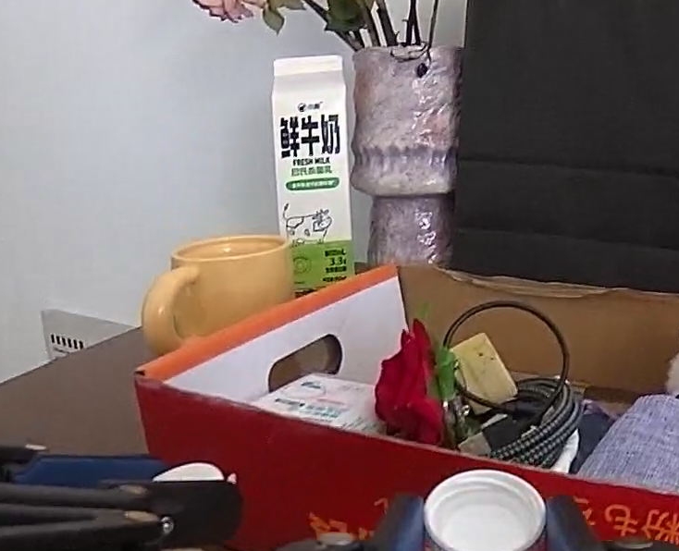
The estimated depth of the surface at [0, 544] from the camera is 9.8 centimetres.
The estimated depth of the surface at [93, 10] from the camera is 107.6 centimetres.
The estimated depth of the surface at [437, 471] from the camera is 19.7 centimetres.
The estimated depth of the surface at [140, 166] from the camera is 106.2 centimetres.
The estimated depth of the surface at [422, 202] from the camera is 67.3 centimetres.
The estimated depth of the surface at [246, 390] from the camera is 32.6 centimetres.
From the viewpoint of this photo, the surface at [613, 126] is 54.1 centimetres away.
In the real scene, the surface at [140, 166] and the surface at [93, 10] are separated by 30.5 centimetres, point to point.
